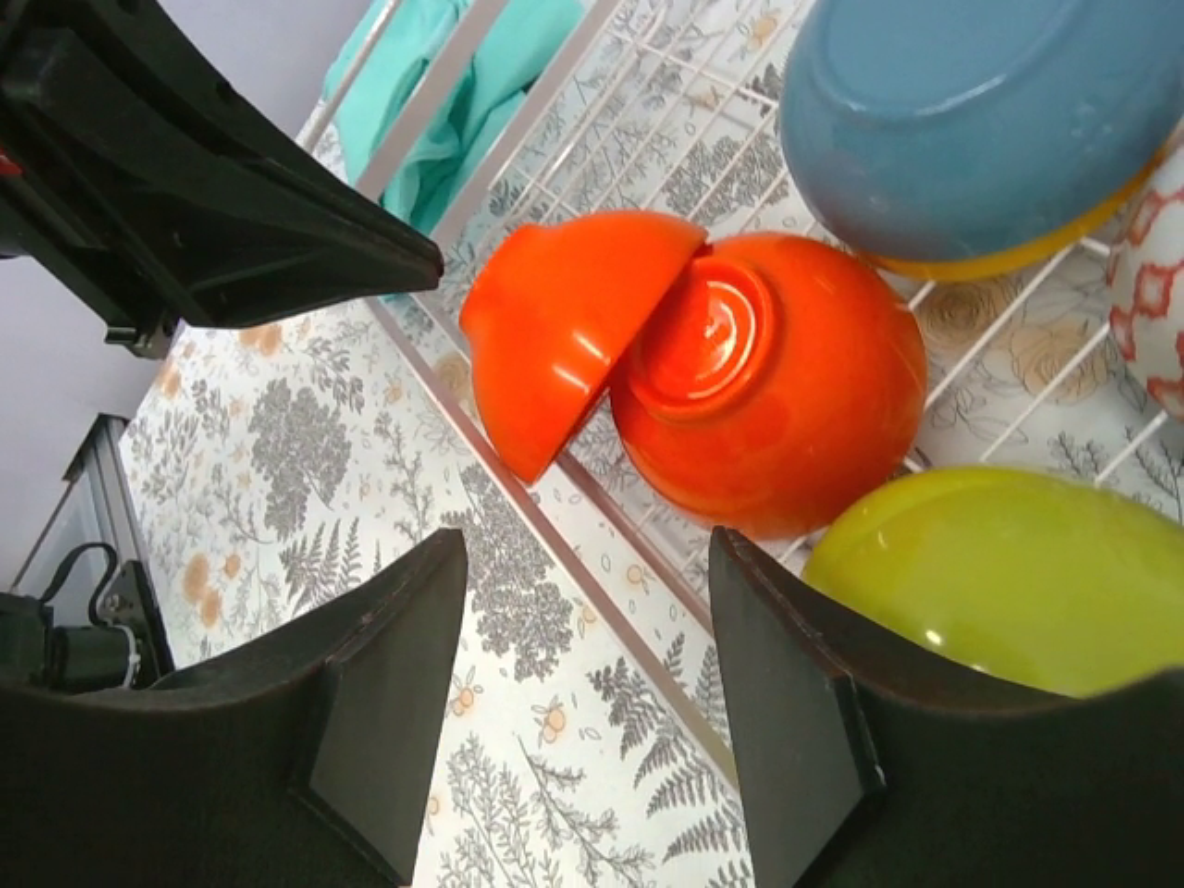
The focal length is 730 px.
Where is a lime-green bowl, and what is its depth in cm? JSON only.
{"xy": [1042, 581], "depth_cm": 14.6}
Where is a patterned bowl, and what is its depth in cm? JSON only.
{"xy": [1144, 272], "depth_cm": 18.3}
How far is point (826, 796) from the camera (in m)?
0.075
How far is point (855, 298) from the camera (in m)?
0.215
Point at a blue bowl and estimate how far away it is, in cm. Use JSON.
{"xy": [964, 137], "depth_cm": 18.6}
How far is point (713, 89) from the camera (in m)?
0.381
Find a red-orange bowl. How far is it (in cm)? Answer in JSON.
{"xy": [766, 396], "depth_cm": 21.1}
